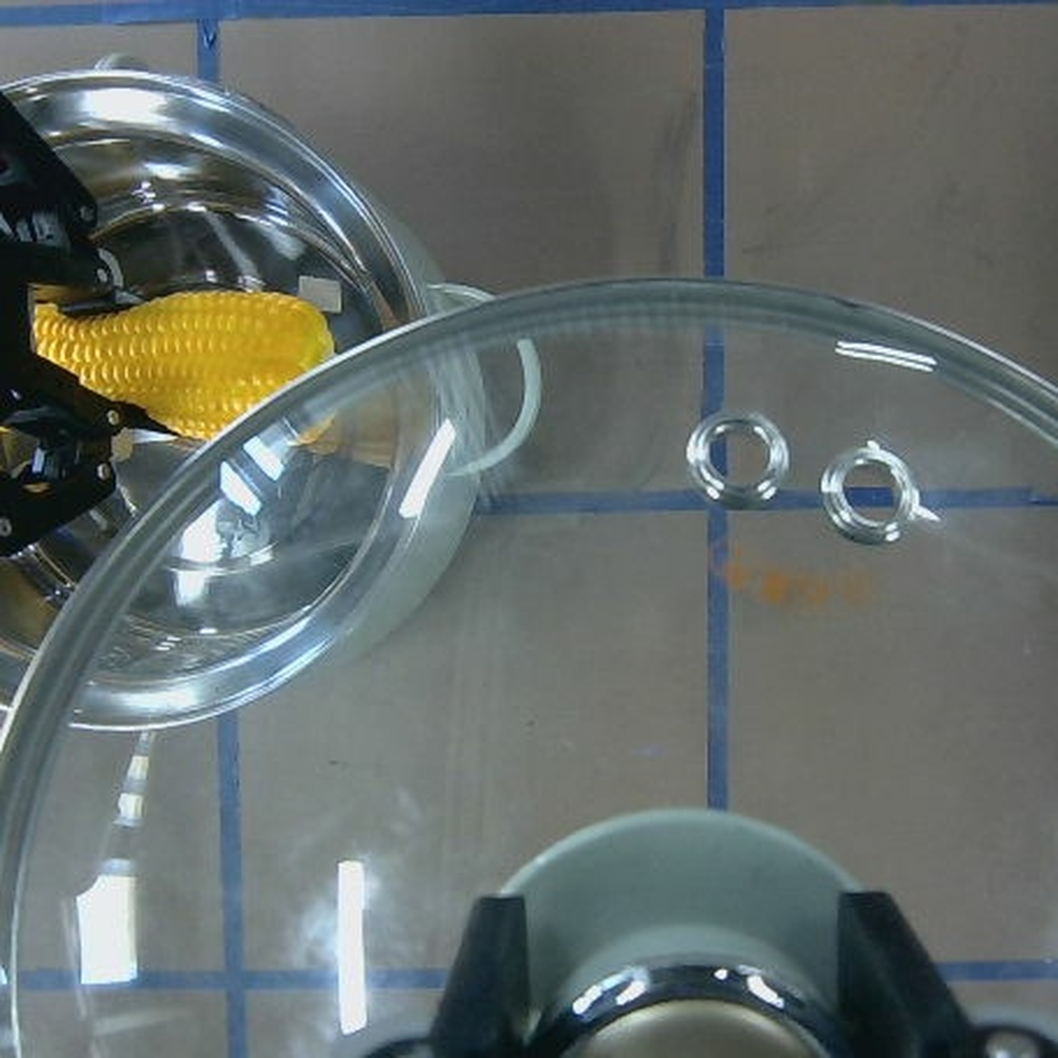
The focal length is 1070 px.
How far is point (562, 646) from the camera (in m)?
0.500
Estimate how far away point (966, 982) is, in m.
0.511
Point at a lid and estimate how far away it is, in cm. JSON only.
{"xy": [796, 567], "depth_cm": 49.6}
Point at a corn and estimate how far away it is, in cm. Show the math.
Pixel: (193, 358)
Opposite edges: (179, 293), (189, 434)
Span in pixels = sqrt((189 - 179)^2 + (434 - 293)^2) = 141 px
Actual span ≈ 5.2 cm
Depth = focal length * actual span / span in pixels = 1070 * 5.2 / 141 = 39.5 cm
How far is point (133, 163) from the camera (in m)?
0.413
